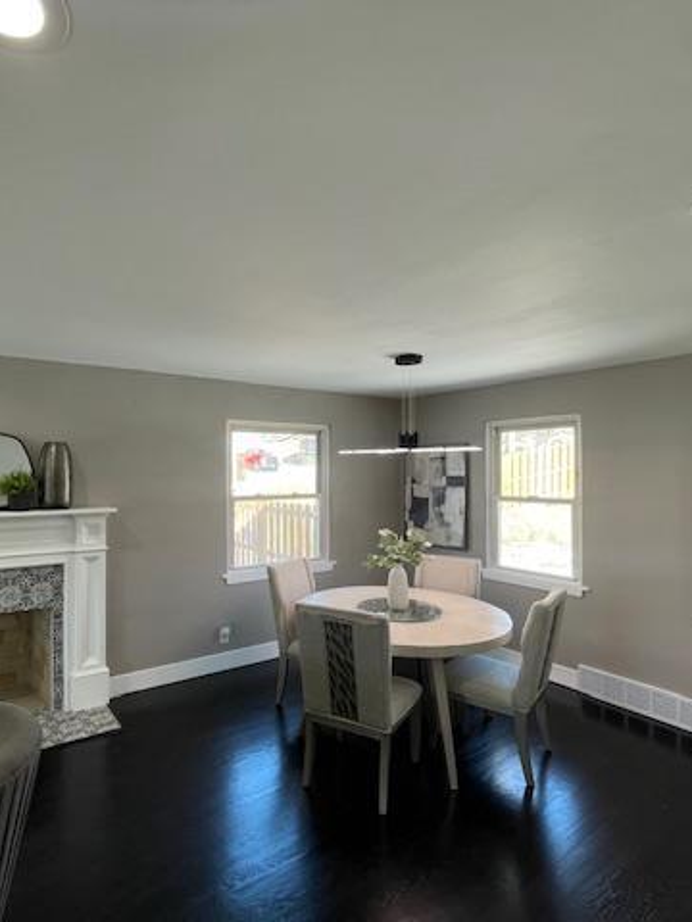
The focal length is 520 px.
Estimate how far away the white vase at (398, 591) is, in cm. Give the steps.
Edge pixels: (398, 564), (398, 612)
True size ≈ 31.4 cm
Size in the image = 612 − 564 = 48 px
Depth = focal length × true size ÷ size in the image = 520 × 31.4 ÷ 48 = 340.2 cm
